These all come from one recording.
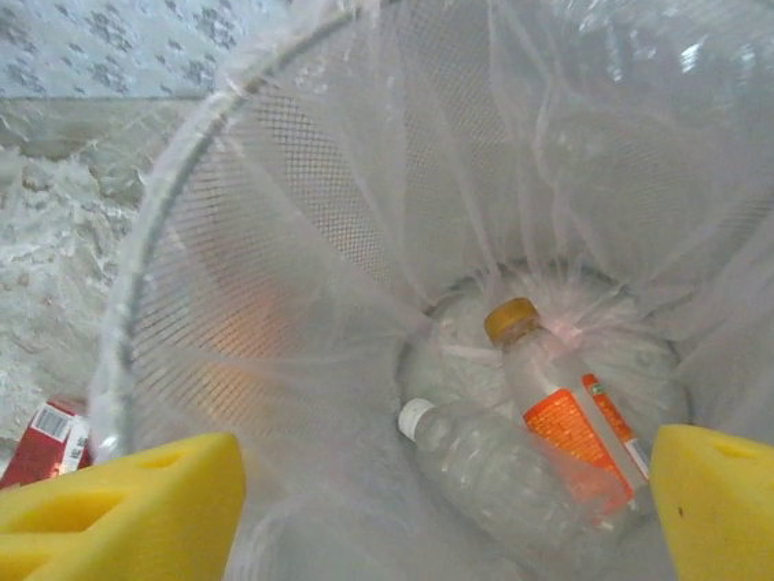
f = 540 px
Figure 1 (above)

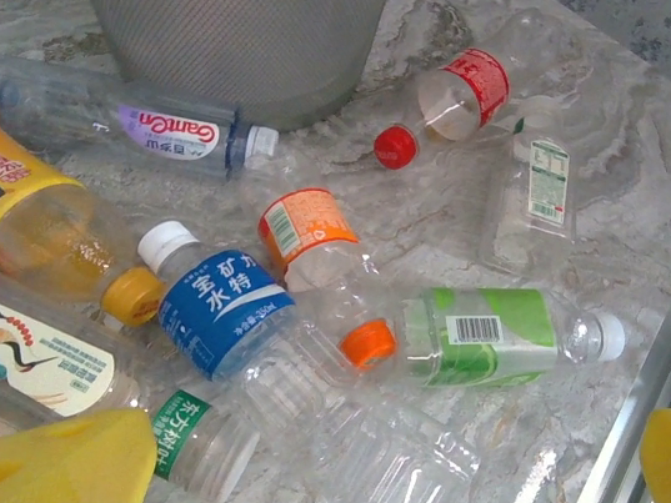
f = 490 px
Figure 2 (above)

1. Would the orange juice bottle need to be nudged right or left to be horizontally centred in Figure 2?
Right
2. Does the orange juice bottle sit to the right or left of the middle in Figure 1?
Right
